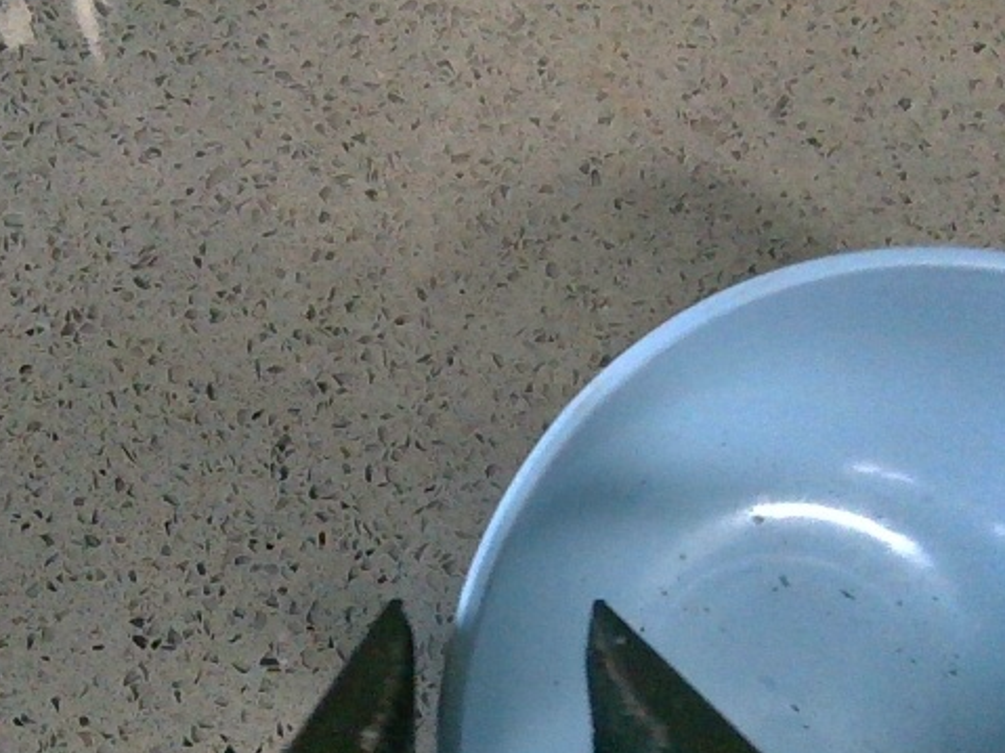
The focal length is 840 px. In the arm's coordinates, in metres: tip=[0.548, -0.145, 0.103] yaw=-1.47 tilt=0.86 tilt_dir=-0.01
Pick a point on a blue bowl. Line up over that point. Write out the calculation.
Blue bowl: pixel (789, 609)
Spot straight below the gripper: (483, 628)
Error right in the picture ≈ 0.065 m
Error up in the picture ≈ 0.010 m
Picture right, in the arm's axes = (cos(yaw), sin(yaw)) = (cos(-1.47), sin(-1.47)) = (0.101, -0.995)
Picture up, in the arm's axes = (-sin(yaw), cos(yaw)) = (0.995, 0.101)
Move = error right × picture right + error up × picture up = 0.065 × (0.101, -0.995) + 0.010 × (0.995, 0.101) = (0.017, -0.064) m
Goal = tip + move = (0.548, -0.145) + (0.017, -0.064) = (0.565, -0.209) m
Distance to move = √(0.017² + (-0.064)²) = 0.066 m
Lined up already (within 0.02 m)? 0.066 ≥ 0.02, so no
